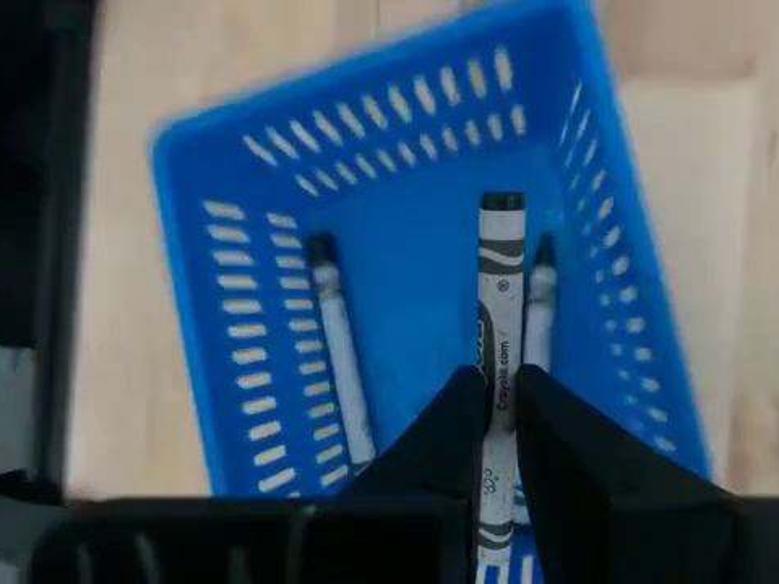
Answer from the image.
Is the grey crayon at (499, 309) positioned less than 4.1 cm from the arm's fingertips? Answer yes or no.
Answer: Yes
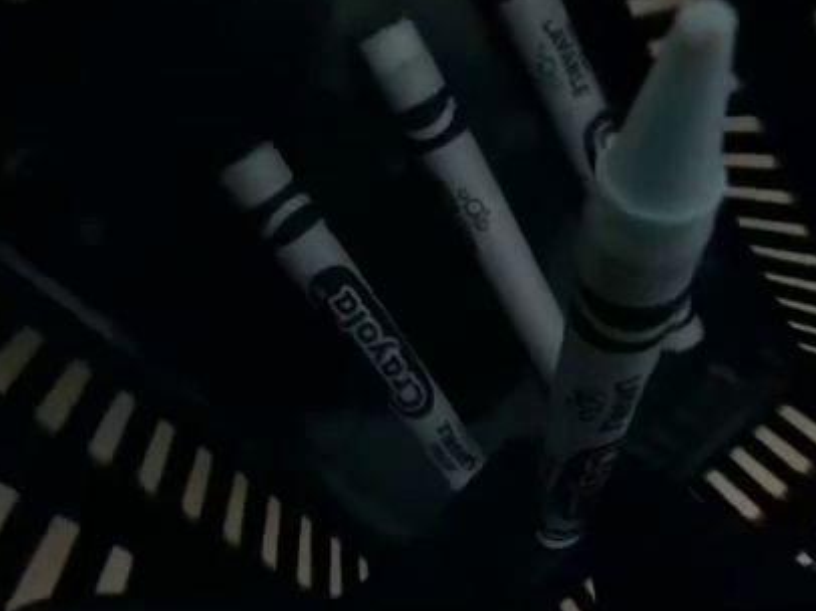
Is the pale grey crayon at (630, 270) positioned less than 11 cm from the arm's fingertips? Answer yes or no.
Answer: Yes
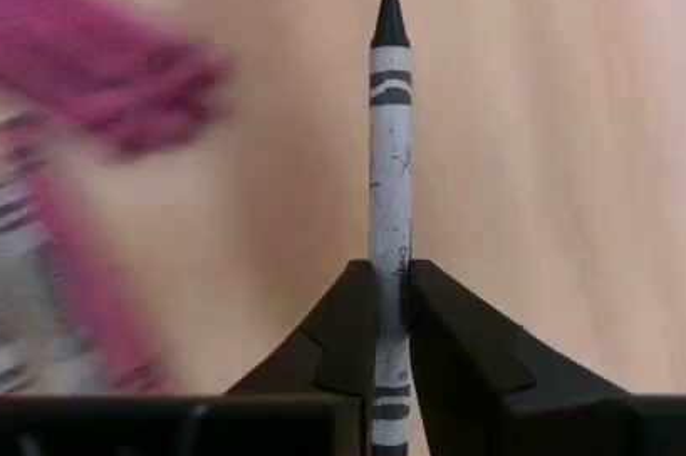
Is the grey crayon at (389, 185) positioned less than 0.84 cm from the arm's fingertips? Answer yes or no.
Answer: No
